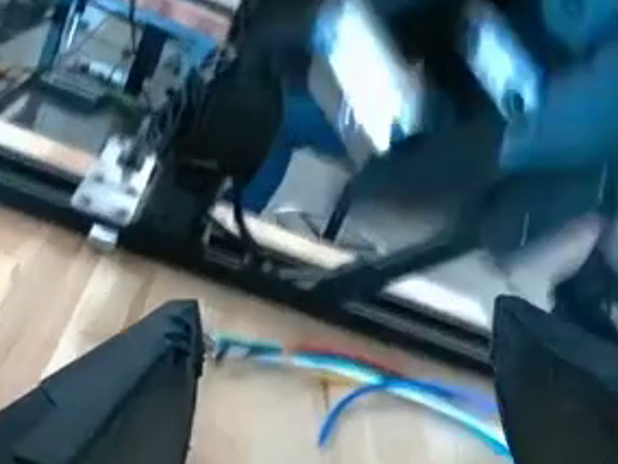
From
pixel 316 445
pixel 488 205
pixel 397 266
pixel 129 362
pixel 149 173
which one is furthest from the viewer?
pixel 149 173

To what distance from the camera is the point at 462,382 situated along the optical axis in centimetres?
61.8

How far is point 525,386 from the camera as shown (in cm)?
9.5

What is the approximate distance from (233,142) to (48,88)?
7.582 ft

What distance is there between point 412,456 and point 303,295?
16.8 centimetres

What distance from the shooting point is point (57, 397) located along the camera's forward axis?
71 millimetres

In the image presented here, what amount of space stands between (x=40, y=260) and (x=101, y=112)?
2.354m

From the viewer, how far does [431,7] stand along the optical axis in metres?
0.179

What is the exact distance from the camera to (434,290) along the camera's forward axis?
2.528ft

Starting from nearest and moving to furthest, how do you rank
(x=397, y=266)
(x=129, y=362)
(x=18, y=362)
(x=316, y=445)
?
(x=129, y=362) → (x=18, y=362) → (x=316, y=445) → (x=397, y=266)

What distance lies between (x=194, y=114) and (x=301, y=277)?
0.556 feet

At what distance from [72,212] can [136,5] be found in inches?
50.12

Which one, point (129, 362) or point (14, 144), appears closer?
point (129, 362)

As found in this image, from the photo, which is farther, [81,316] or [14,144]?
[14,144]

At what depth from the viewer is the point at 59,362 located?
0.417 m

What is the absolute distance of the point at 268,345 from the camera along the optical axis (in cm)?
51.3

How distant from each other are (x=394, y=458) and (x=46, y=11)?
8.868 ft

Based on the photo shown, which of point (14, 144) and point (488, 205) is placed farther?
point (14, 144)

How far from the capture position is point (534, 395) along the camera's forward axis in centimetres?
9.2

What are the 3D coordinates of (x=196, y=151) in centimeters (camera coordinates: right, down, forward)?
(-8.7, -6.2, 54.1)

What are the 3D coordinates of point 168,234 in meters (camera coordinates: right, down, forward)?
(-0.115, 0.002, 0.573)

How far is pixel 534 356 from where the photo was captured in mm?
91

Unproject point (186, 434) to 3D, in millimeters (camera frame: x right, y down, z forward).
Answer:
(-17, 27, 96)
